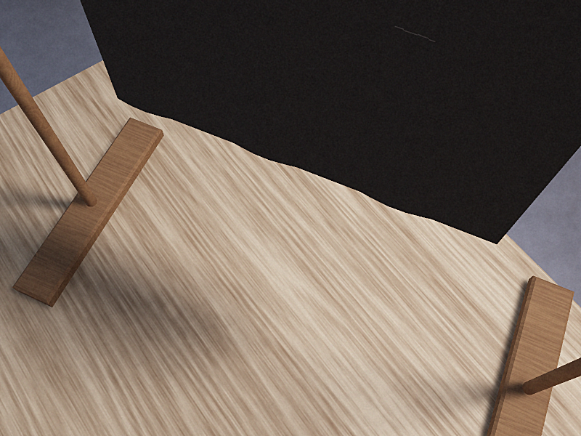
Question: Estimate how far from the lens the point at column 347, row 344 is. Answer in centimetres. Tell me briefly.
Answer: Somewhere near 39.3 centimeters.

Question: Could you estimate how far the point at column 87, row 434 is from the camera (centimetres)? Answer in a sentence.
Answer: It's about 36.5 centimeters away.

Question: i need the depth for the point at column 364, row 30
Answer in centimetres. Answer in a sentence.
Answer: The camera is 15.6 centimeters from the point at column 364, row 30.

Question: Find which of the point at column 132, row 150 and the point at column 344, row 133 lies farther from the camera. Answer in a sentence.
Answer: The point at column 132, row 150 is farther.

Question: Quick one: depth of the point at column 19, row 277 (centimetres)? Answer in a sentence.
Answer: It's 39.9 centimeters away.

